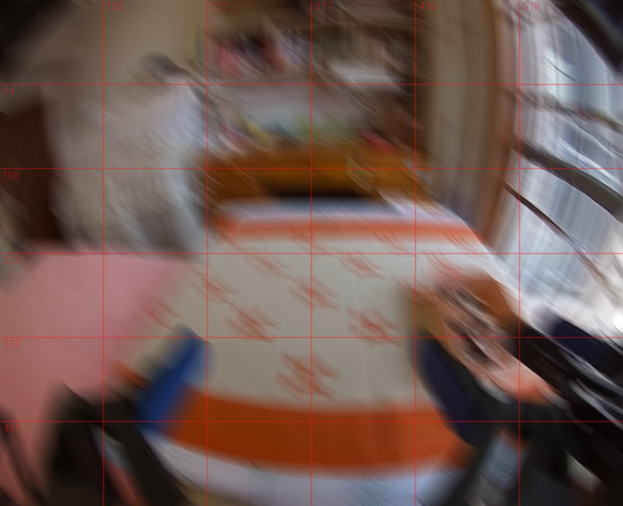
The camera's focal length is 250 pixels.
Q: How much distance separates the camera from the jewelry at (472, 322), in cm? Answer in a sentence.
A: The picture puts the jewelry at (472, 322) at a depth of 30.8 cm.
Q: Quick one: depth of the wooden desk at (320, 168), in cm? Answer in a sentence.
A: The depth of the wooden desk at (320, 168) is 111.9 cm.
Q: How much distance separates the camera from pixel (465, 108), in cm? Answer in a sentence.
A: The distance from the camera to pixel (465, 108) comes out to 79.8 cm.
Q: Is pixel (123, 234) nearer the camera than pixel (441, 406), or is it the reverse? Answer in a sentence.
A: Comparing how far pixel (123, 234) and pixel (441, 406) are from the camera, the nearer is pixel (441, 406).
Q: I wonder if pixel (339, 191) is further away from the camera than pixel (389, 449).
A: Yes
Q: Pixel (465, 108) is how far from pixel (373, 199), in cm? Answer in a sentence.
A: In the real scene, pixel (373, 199) and pixel (465, 108) are separated by 64.5 cm, point to point.
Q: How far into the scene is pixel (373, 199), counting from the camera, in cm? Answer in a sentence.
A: Measured from the camera, pixel (373, 199) is 116.0 cm away.
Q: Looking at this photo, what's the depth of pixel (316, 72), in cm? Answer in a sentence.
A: The depth of pixel (316, 72) is 118.8 cm.
